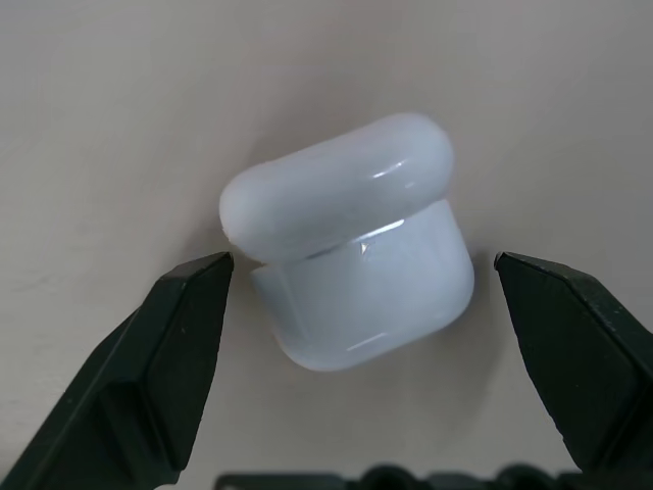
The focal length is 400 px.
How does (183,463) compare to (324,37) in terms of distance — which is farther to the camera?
(324,37)

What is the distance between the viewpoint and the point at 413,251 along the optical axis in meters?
0.087

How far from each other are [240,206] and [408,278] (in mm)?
38

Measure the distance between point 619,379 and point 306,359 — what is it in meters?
0.057

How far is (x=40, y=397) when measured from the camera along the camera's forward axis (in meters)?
0.101

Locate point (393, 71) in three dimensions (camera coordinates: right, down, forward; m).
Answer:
(0.017, -0.046, 0.103)

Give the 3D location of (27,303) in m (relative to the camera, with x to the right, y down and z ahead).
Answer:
(-0.076, 0.014, 0.100)

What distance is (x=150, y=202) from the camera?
3.96 inches

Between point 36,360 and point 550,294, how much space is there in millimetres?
122

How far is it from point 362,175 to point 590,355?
0.166 ft

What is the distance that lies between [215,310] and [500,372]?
7.4 centimetres

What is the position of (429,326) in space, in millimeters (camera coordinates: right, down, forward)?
(23, 17, 90)

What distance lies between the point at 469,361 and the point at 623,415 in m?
0.044

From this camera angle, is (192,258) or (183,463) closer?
(183,463)

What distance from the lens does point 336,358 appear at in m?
0.087

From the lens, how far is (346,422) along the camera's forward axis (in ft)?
0.327

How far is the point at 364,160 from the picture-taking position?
0.250 feet

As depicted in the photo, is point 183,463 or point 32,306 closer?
point 183,463

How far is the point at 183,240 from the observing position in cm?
10.1

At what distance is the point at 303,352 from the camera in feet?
0.288

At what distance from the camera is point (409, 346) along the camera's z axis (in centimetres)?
10.4
